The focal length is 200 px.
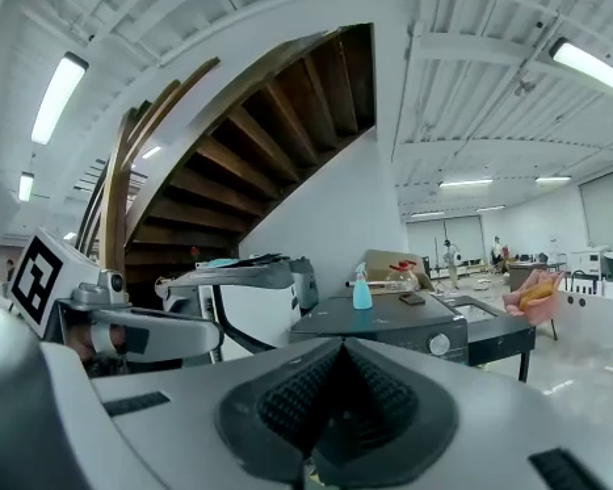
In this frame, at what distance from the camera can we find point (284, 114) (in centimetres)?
126.5

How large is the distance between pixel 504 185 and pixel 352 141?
4.384 metres

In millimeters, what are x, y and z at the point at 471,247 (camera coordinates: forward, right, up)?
(4524, 4861, -113)

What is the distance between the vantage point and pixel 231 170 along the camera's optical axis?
1442 millimetres

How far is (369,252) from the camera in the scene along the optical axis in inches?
77.51

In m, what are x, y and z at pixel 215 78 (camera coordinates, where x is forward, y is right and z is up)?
(1.010, -0.633, 1.044)

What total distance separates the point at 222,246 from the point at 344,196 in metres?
1.500

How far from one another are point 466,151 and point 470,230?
11.531ft

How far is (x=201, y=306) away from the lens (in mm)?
878

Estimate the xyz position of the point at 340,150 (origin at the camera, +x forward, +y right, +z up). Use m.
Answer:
(2.025, 0.352, 1.057)

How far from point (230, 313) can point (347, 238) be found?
150.0 centimetres

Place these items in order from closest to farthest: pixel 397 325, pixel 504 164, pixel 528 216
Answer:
pixel 397 325
pixel 504 164
pixel 528 216

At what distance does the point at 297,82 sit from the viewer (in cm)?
110.6

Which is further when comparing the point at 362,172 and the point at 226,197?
the point at 362,172

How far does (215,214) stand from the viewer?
6.083ft

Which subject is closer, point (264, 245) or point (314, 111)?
point (314, 111)

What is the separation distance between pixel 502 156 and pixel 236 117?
431.5 cm

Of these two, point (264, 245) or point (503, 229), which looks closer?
point (264, 245)

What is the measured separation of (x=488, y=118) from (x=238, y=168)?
9.837 feet

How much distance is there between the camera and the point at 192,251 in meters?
1.746

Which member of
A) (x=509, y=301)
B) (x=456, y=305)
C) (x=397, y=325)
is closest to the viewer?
(x=397, y=325)

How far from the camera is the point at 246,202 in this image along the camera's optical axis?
1966 mm

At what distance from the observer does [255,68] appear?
36.65 inches
